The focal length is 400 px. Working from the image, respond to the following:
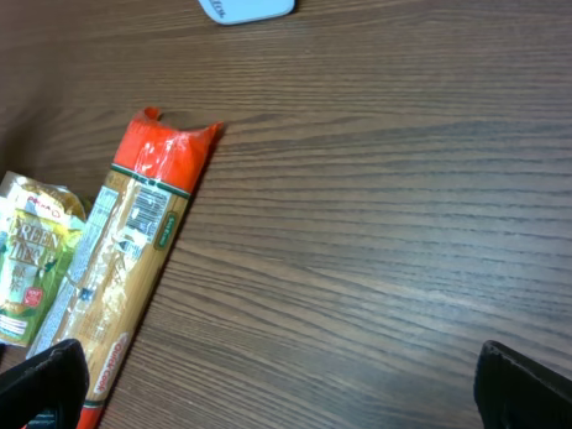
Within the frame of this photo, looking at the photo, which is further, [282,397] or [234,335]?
[234,335]

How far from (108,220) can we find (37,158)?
0.611ft

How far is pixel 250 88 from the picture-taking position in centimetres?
35.5

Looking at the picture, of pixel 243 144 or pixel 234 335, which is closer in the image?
pixel 234 335

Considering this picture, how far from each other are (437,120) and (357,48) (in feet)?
0.304

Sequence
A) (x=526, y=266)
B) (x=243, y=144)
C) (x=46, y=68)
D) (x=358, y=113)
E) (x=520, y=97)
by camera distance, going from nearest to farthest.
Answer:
(x=526, y=266)
(x=520, y=97)
(x=358, y=113)
(x=243, y=144)
(x=46, y=68)

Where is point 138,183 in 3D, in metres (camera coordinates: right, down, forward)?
(-0.120, -0.025, 0.325)

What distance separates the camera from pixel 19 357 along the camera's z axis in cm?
37.5

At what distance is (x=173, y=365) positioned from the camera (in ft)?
1.025

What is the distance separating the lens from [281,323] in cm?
29.0

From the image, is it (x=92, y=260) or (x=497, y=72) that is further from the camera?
(x=92, y=260)

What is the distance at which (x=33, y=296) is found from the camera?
33.6 centimetres

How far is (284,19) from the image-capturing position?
361 mm

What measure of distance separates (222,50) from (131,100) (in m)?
0.110

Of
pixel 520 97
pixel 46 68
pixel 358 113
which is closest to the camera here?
pixel 520 97

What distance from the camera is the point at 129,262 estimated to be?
317 mm

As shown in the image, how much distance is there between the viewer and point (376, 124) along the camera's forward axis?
30.2cm

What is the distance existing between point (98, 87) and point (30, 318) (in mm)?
248

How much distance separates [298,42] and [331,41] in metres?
0.030

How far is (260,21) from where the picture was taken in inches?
14.59

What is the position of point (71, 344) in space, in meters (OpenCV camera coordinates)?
(-0.048, 0.029, 0.089)

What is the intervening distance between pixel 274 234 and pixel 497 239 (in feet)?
0.500

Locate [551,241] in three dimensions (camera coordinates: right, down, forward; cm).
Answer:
(15.9, 1.6, 24.1)
